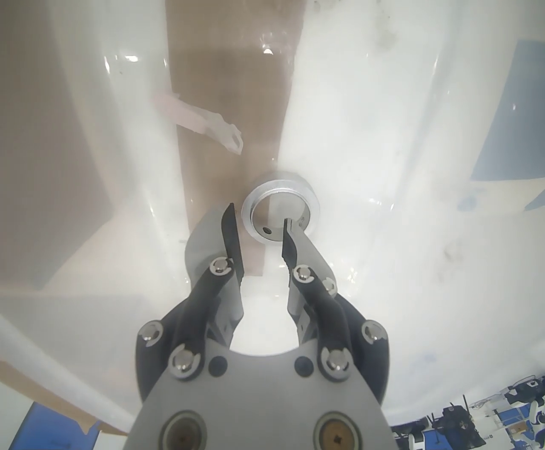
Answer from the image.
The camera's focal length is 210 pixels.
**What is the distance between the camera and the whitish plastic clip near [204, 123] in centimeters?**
11.1

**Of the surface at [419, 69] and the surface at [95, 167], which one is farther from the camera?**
surface at [95, 167]

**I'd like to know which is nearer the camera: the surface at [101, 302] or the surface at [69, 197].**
surface at [69, 197]

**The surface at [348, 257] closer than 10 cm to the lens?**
nope

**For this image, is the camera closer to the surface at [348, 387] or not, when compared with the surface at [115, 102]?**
yep

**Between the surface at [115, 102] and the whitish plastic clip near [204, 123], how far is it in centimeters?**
4.8

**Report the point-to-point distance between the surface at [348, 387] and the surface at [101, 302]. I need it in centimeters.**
23.7

